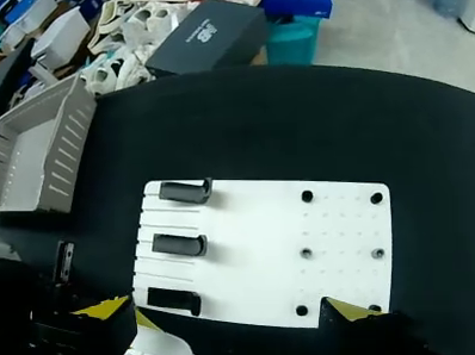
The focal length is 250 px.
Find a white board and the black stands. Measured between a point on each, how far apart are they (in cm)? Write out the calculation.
White board: at (259, 255), depth: about 26.4 cm
Black stands: at (178, 244), depth: about 25.9 cm
Difference in the image plane: about 8.6 cm
Depth difference = 26.4 - 25.9 = 0.5 cm
Straight-line distance = sqrt(difference in the image plane^2 + depth difference^2) = sqrt(8.6^2 + 0.5^2) = 8.6 cm
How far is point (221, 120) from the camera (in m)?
0.32
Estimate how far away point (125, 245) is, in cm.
31.3
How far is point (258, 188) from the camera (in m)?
0.28
